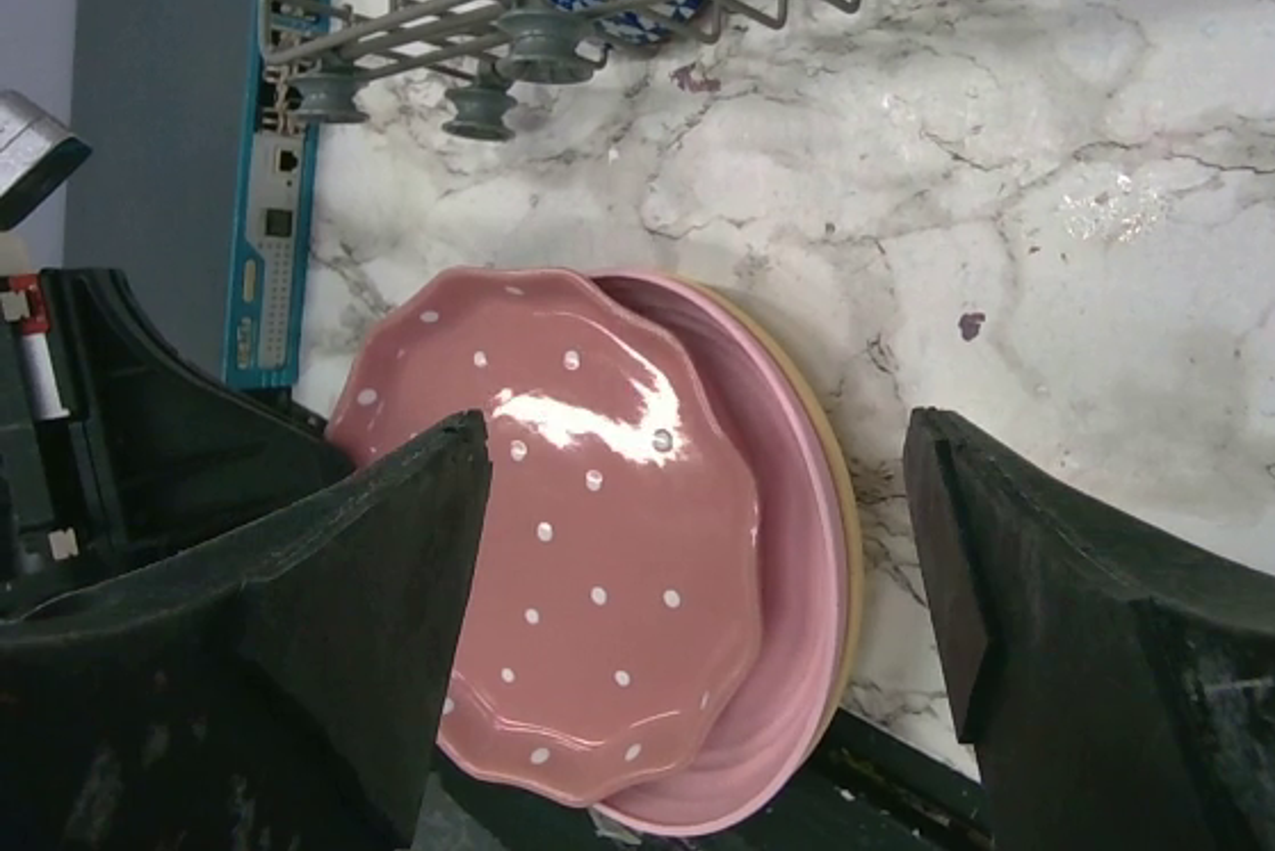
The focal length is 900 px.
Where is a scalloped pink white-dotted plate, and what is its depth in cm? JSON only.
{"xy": [610, 630], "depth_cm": 33.1}
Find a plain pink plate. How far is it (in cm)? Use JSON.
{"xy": [762, 738], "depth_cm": 28.2}
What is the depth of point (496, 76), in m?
0.36
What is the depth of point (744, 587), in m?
0.29
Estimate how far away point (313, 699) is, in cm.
8.8
